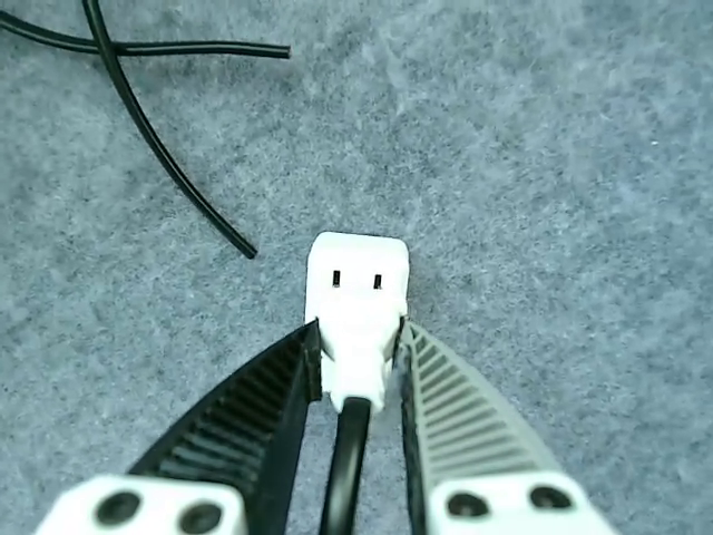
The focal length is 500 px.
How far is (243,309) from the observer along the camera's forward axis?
0.176 m

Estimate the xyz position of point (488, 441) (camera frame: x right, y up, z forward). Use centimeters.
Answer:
(2.3, -3.0, 8.9)

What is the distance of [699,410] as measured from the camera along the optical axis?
0.171 metres

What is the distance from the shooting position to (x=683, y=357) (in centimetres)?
16.7

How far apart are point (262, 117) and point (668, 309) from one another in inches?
5.70

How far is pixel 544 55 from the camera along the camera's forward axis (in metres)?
0.149

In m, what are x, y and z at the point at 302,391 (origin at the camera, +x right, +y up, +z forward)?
(-0.013, -0.028, 0.117)

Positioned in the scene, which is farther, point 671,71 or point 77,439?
point 77,439

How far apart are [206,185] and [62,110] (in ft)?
0.168

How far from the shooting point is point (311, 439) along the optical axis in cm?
18.6

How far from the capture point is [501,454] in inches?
3.37

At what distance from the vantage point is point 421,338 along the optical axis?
127 mm

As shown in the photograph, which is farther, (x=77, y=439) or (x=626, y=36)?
(x=77, y=439)

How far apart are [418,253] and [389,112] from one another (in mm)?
46

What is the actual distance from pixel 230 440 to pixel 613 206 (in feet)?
0.435

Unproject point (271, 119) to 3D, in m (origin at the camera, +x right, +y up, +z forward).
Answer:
(-0.027, 0.047, 0.159)

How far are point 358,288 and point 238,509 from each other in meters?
0.082

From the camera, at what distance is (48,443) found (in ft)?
0.643

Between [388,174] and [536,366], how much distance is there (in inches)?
3.24

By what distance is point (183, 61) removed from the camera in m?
0.157

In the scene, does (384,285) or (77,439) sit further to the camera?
(77,439)
